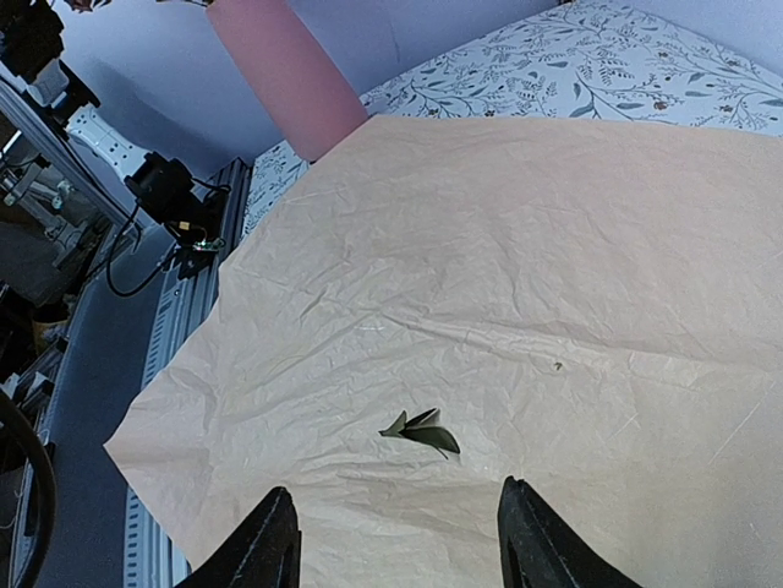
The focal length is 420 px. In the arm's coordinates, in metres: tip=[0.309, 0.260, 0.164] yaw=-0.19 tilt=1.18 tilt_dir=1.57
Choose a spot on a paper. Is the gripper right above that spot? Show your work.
Paper: at (564, 284)
Spot straight below the gripper: (513, 541)
Offset right in the image ≈ 0.065 m
Offset up in the image ≈ 0.165 m
Image right, in the arm's axes = (cos(yaw), sin(yaw)) = (cos(-0.19), sin(-0.19)) = (0.982, -0.189)
Image up, in the arm's axes = (-sin(yaw), cos(yaw)) = (0.189, 0.982)
Move = offset right × image right + offset up × image up = 0.065 × (0.982, -0.189) + 0.165 × (0.189, 0.982) = (0.095, 0.150) m
Goal = tip + move = (0.309, 0.260) + (0.095, 0.150) = (0.404, 0.410) m
Distance to move = √(0.095² + 0.150²) = 0.178 m
Lined up (within 0.02 m)? 0.178 ≥ 0.02, so no
